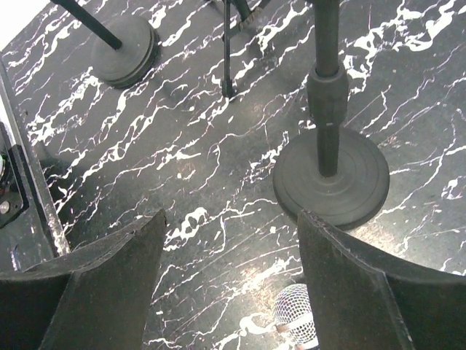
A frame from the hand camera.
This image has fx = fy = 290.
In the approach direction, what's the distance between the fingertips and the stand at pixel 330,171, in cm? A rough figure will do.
about 10 cm
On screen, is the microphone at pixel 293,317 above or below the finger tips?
below
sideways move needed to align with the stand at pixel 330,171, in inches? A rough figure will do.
right: 4 in
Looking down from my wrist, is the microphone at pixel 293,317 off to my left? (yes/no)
no
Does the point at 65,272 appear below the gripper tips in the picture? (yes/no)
yes
